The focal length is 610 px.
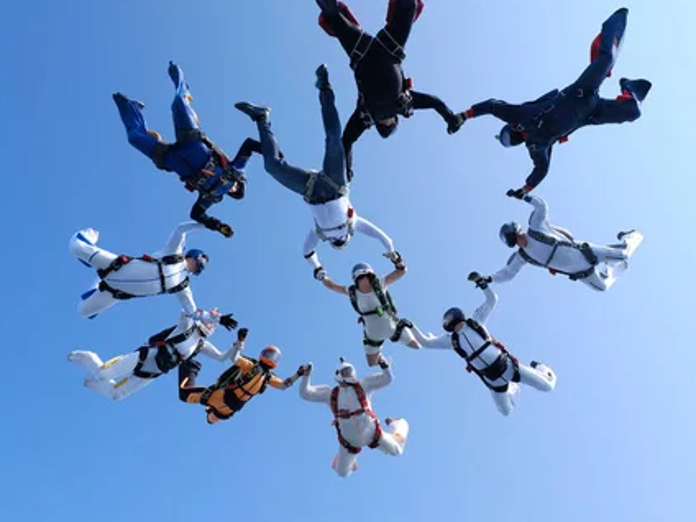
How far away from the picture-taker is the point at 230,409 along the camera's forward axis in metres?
13.1

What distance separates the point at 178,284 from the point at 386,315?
4314 millimetres

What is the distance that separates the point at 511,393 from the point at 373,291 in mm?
3701

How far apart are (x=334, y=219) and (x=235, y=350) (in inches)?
148

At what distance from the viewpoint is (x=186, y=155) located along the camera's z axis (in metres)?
11.7

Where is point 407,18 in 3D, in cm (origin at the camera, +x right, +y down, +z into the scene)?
(106, -433, 1074)

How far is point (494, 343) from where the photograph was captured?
1250cm

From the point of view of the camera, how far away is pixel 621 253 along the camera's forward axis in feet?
41.4

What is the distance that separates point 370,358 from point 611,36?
333 inches

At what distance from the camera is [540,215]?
12.4m

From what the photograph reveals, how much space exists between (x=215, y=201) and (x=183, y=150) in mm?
1208

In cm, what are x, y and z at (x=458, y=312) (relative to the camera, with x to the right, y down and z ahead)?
(232, 109, 1271)

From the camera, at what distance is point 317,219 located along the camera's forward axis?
12094 millimetres

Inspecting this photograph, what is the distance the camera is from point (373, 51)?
11.0m

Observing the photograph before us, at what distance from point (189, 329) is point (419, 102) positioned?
656 cm

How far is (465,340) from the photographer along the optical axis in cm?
1249

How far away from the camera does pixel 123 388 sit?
1293cm

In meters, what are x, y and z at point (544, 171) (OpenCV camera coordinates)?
(4.12, -1.88, 12.50)
